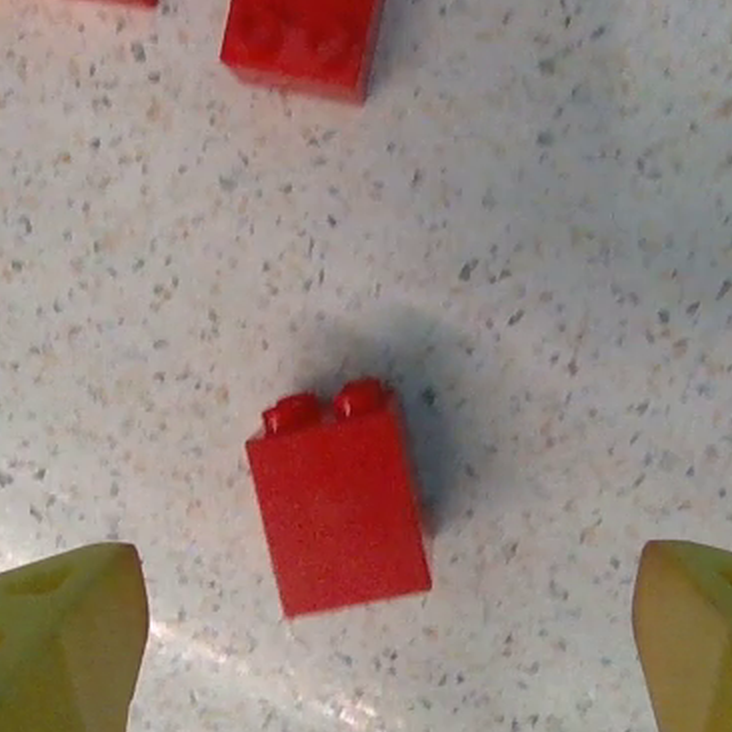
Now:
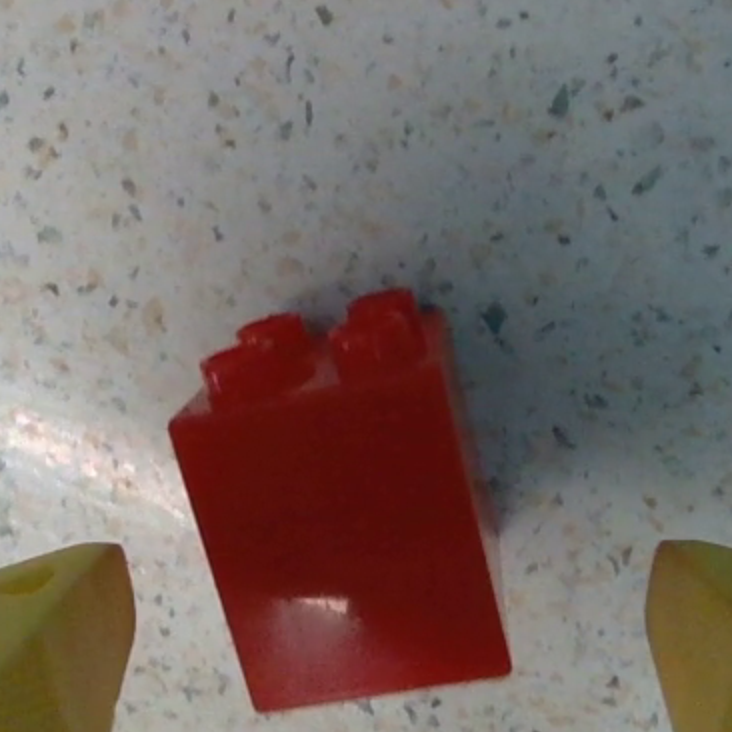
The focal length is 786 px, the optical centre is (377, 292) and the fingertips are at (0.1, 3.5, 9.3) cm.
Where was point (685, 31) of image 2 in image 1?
[533, 234]
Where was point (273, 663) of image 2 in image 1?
[297, 587]
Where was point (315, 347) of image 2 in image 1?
[322, 408]
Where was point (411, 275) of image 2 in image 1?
[379, 370]
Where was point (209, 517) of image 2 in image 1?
[265, 497]
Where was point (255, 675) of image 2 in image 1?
[286, 594]
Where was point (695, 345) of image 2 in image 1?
[547, 414]
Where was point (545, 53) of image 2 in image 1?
[456, 244]
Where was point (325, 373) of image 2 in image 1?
[331, 420]
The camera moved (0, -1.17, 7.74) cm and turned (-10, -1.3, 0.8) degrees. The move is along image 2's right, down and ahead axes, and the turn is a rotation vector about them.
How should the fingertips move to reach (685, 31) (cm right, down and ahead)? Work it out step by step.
Match in image 1: (533, 234)
Lens distortion: small
With the camera's turn undone = (533, 234) rotated by (10, 1.3, -0.8) degrees = (555, 90)
Parallax in x = 555 − 685 = -130 px
Pixels from centre = 555 − 377 = 178 px
Depth = (focal length × move right − pixels from centre × move ahead) ÷ parallax = (786 × 0 − 178 × 7.74) ÷ (-130) = (0 − 1377.72) ÷ (-130) = -1377.72 ÷ (-130) = 10.6 cm
Right of the camera = (x − centre x) × depth ÷ focal length = (685 − 377) × 10.6 ÷ 786 = 4.2 cm
Down from the camera = (y − centre y) × depth ÷ focal length = (31 − 292) × 10.6 ÷ 786 = -3.5 cm
From the fingertips = (right, down, depth) − fingertips = (4.2, -3.5, 10.6) − (0.1, 3.5, 9.3) = (4.1, -7.0, 1.3) cm
Between the fingers? no
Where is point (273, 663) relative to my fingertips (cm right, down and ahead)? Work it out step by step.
Match in image 1: (297, 587)
Lens distortion: small
With the camera's turn undone = (297, 587) rotated by (10, 1.3, -0.8) degrees = (321, 439)
Parallax in y = 439 − 663 = -224 px
Pixels from centre = 439 − 292 = 147 px
Depth = (focal length × move down − pixels from centre × move ahead) ÷ parallax = (786 × (-1.17) − 147 × 7.74) ÷ (-224) = (-919.62 − 1137.78) ÷ (-224) = -2057.4 ÷ (-224) = 9.2 cm
Right of the camera = (x − centre x) × depth ÷ focal length = (273 − 377) × 9.2 ÷ 786 = -1.2 cm
Down from the camera = (y − centre y) × depth ÷ focal length = (663 − 292) × 9.2 ÷ 786 = 4.3 cm
From the fingertips = (right, down, depth) − fingertips = (-1.2, 4.3, 9.2) − (0.1, 3.5, 9.3) = (-1.3, 0.8, -0.1) cm
Between the fingers? yes
